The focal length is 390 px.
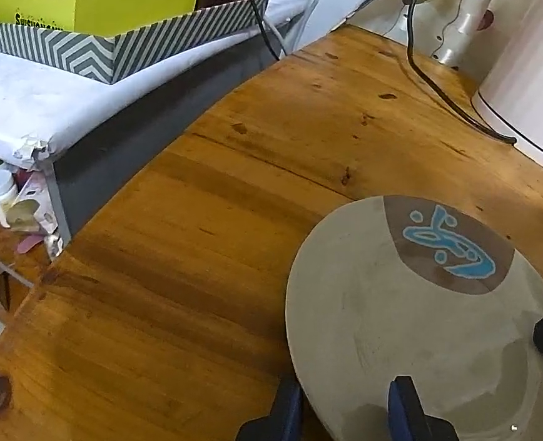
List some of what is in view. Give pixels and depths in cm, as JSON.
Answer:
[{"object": "plate", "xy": [408, 322], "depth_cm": 14.6}]

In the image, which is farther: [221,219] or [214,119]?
[214,119]

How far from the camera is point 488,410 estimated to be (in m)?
0.122

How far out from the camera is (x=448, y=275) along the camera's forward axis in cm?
16.7

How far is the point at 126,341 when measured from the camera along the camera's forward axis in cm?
13.0

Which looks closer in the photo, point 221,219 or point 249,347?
point 249,347

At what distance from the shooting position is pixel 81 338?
0.127 meters

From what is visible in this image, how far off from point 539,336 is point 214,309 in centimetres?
14.8

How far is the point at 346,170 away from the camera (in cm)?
22.5

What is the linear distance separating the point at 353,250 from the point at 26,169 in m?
0.203

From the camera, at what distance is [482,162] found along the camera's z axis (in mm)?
283

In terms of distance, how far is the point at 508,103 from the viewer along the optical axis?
32.9 centimetres

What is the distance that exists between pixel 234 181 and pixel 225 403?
0.371 feet

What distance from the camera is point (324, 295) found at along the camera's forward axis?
13.8 cm

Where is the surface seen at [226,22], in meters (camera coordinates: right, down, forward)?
(-0.051, -0.195, 0.341)

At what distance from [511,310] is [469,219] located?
0.054 meters

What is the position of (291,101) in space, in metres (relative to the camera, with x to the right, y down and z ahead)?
(0.012, -0.087, 0.271)

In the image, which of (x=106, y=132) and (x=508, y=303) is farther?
(x=106, y=132)
